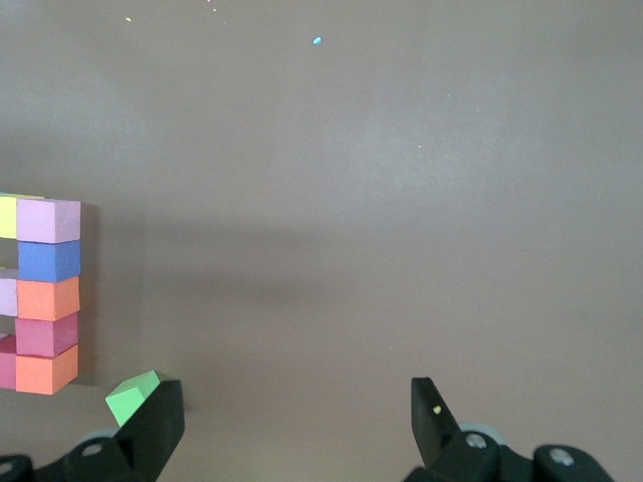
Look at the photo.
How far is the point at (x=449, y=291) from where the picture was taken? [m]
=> roughly 0.625 m
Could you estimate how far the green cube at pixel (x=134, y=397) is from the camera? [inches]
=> roughly 24.0 in
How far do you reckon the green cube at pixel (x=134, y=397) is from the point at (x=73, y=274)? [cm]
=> roughly 22.2 cm
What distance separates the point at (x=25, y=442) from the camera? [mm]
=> roughly 695 mm
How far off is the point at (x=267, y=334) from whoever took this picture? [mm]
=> roughly 649 mm
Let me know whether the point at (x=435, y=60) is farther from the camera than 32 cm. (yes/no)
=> yes
